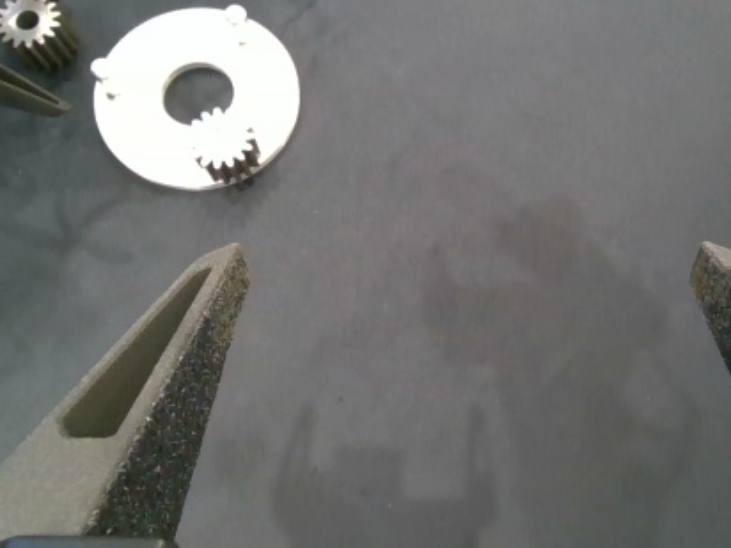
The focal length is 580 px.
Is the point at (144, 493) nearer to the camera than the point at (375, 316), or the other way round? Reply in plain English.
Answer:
The point at (144, 493) is closest.
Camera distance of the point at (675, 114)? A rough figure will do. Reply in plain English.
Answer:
About 41 cm.
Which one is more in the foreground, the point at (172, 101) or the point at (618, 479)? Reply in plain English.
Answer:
It's the point at (618, 479).
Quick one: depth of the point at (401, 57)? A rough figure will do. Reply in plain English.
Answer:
Around 43 cm.
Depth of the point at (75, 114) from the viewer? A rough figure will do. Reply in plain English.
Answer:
42 cm.
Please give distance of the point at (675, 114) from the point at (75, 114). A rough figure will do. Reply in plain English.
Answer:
I'd say 43 cm.
